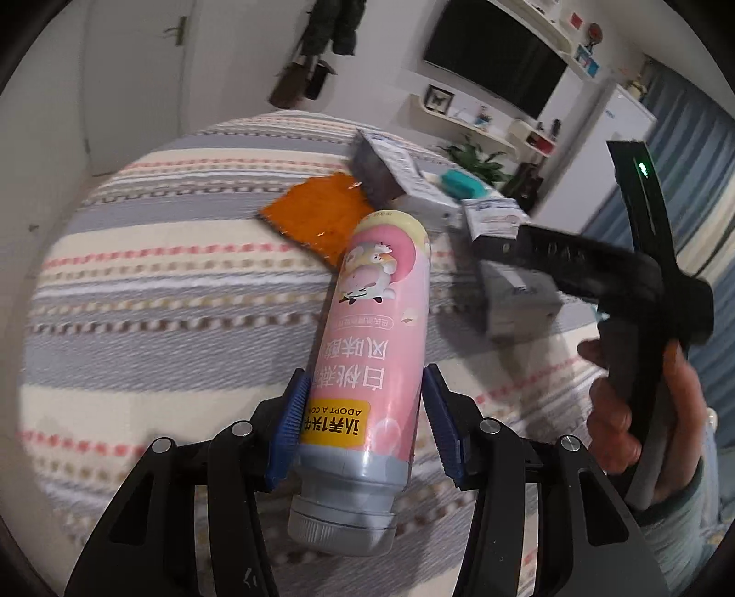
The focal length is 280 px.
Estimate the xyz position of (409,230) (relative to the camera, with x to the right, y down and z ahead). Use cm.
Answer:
(2.3, -4.1, 15.1)

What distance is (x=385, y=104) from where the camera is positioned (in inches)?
57.35

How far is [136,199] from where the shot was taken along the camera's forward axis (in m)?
0.168

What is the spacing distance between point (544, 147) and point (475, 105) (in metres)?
0.745

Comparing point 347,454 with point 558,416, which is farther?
point 558,416

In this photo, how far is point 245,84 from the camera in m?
1.134

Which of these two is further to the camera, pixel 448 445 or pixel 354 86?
pixel 354 86

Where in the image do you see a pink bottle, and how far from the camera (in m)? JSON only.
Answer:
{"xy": [372, 368], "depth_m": 0.100}

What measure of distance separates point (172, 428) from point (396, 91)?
190.3cm

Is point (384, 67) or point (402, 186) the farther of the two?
point (384, 67)

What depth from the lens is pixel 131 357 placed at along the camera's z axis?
109 mm

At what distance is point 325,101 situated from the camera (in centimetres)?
135.9

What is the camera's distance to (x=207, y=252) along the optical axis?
0.538ft

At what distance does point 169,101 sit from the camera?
1031mm

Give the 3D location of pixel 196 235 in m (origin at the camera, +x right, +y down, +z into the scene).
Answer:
(-0.120, -0.048, 0.168)

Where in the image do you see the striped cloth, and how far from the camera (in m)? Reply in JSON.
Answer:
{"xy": [161, 294], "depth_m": 0.135}

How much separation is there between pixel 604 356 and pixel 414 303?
0.128 meters

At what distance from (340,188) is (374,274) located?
13.7cm

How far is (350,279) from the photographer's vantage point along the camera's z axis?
0.131 meters
